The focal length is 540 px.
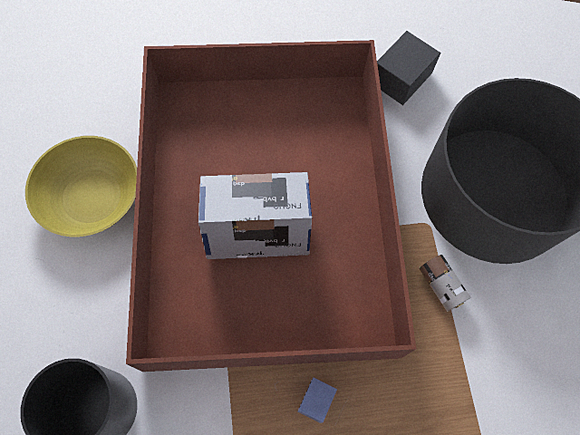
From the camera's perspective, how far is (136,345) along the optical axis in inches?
22.86

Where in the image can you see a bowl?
[82,186]

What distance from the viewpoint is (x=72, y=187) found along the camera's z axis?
0.70 m

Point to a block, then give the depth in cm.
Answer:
(317,401), 58.0 cm

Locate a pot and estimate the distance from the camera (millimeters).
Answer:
(507, 171), 727 millimeters

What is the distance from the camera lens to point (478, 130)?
0.75m

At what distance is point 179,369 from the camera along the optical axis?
0.62 m

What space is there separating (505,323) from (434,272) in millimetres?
109

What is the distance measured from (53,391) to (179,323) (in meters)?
0.15

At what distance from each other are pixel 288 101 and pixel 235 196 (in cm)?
21.1

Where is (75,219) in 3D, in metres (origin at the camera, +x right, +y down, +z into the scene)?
(-0.272, 0.003, 0.687)

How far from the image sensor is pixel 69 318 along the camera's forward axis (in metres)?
0.65

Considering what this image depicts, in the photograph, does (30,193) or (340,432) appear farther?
(30,193)

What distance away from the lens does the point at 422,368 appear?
0.63 meters

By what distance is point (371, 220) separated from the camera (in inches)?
27.40

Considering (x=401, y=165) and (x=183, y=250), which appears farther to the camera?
(x=401, y=165)

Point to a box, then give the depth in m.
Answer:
(406, 66), 0.734 m

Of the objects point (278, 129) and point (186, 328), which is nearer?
point (186, 328)

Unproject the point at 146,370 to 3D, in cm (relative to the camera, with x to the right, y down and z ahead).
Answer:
(-16.2, 17.2, 61.0)

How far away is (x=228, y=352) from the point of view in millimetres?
631

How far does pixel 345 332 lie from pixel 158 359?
0.719ft
